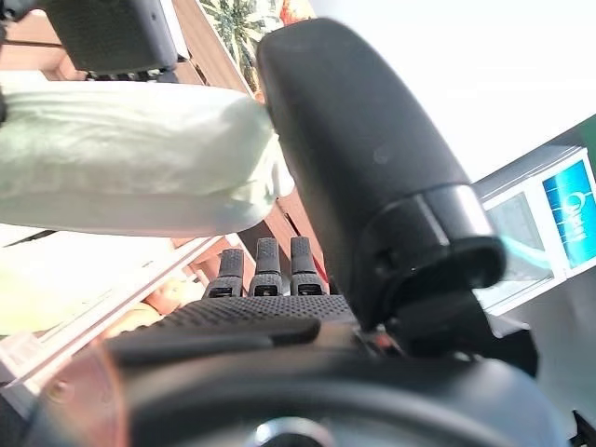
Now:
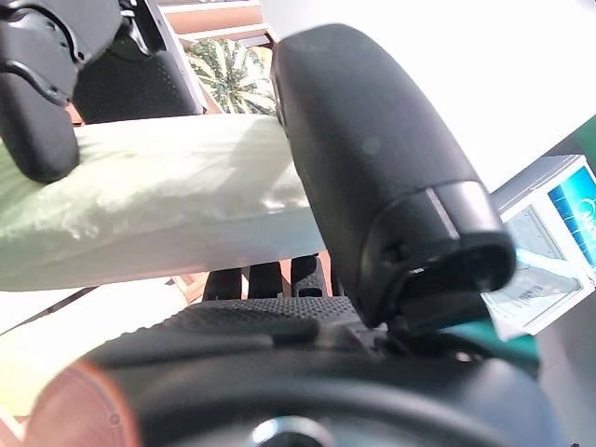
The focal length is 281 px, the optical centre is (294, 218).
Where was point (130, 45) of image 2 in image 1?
out of view
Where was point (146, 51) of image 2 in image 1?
out of view
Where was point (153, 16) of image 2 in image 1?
out of view
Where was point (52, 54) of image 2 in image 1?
out of view
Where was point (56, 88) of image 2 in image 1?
out of view
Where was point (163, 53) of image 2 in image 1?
out of view
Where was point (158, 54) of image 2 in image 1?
out of view
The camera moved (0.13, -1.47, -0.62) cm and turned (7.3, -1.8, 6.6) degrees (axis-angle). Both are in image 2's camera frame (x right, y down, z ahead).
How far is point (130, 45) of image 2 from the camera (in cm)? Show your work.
In image 1: out of view, so can't triangulate
Estimated depth ≈ 18.0 cm
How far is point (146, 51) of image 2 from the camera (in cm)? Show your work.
In image 1: out of view, so can't triangulate
Estimated depth ≈ 18.6 cm
